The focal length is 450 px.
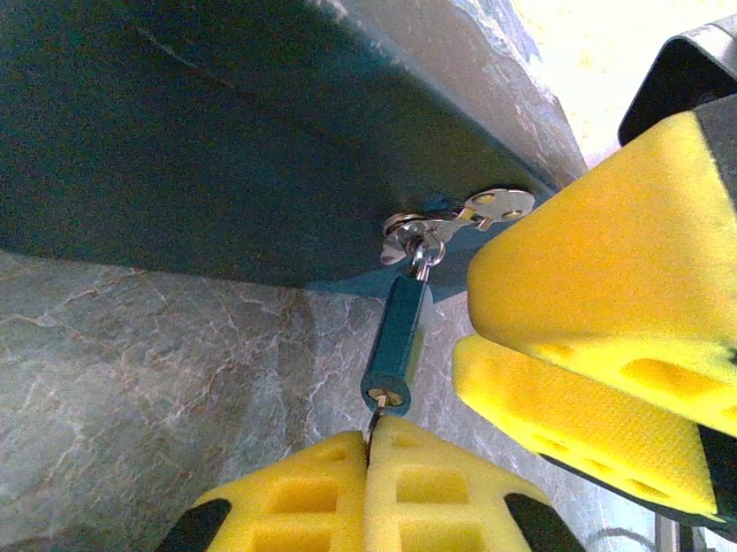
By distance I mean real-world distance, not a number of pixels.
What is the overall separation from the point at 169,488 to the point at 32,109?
0.07 metres

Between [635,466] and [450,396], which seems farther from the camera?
[450,396]

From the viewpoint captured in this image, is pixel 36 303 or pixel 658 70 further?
pixel 658 70

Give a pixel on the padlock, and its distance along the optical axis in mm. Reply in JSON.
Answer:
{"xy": [396, 334], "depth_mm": 98}

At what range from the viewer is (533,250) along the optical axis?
70mm

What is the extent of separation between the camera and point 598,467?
0.355 ft

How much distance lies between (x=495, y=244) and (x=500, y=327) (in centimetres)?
1.5

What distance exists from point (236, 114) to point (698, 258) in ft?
0.20

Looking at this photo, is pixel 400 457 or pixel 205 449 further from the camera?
pixel 205 449

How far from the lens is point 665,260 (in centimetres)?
5.4

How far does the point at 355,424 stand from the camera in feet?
0.44

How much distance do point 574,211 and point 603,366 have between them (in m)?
0.02

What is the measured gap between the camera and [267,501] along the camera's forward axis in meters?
0.07

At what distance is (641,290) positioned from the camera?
55 mm

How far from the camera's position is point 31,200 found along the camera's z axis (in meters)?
0.07

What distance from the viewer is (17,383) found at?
0.08m

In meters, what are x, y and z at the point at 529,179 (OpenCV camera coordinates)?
(0.035, -0.020, 0.095)

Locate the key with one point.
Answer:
(375, 416)

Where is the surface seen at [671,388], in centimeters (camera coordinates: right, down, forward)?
(4.4, 1.6, 6.3)
